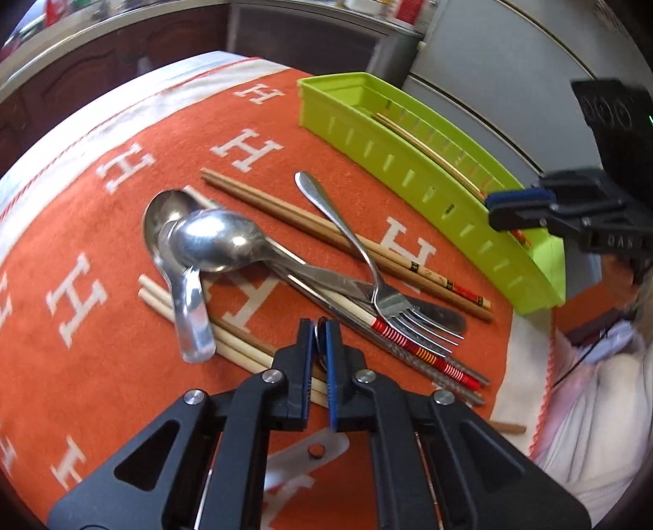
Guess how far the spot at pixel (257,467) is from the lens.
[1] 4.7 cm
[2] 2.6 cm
1
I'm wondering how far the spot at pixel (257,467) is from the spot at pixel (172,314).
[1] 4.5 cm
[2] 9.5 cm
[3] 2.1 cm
2
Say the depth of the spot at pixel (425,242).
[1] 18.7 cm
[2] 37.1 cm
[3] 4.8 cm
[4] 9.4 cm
1
